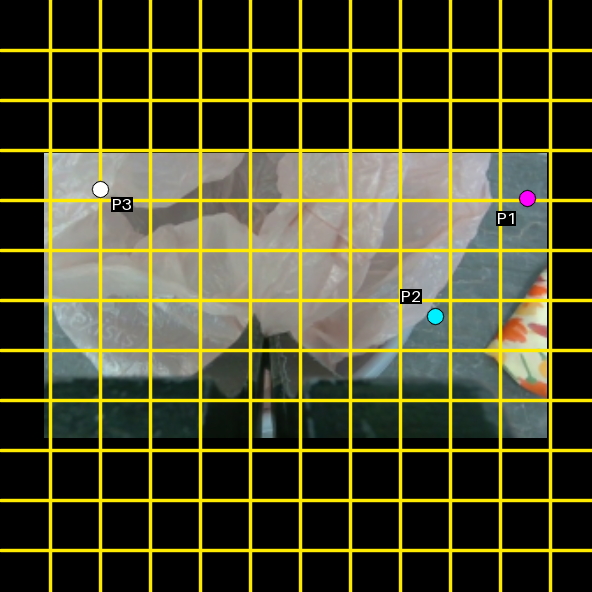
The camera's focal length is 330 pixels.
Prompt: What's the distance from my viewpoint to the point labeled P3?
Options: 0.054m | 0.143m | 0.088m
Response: 0.143m

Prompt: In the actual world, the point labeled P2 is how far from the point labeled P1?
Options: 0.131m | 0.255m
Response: 0.255m

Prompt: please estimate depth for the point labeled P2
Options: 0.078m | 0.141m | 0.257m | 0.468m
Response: 0.468m

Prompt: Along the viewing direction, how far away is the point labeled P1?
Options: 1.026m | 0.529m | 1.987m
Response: 0.529m

